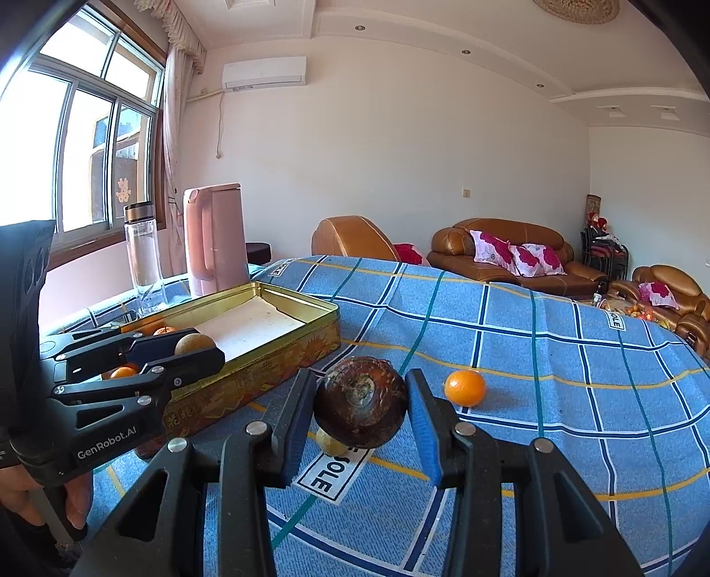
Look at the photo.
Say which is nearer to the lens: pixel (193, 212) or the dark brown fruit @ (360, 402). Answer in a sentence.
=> Comparing how far pixel (193, 212) and the dark brown fruit @ (360, 402) are from the camera, the nearer is the dark brown fruit @ (360, 402).
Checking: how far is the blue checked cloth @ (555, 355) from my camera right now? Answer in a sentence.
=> In this image, the depth of the blue checked cloth @ (555, 355) is roughly 28.2 cm.
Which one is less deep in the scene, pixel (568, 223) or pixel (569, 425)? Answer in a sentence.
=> The nearer to the camera, of pixel (568, 223) and pixel (569, 425), is pixel (569, 425).
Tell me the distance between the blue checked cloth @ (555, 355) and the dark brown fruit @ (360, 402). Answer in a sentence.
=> The Euclidean distance from the blue checked cloth @ (555, 355) to the dark brown fruit @ (360, 402) measures 31.1 cm.
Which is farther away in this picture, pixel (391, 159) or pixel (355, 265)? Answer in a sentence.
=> Of pixel (391, 159) and pixel (355, 265), the more distant from the viewpoint is pixel (391, 159).
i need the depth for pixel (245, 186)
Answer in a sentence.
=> The photo places pixel (245, 186) at a depth of 224.2 cm.
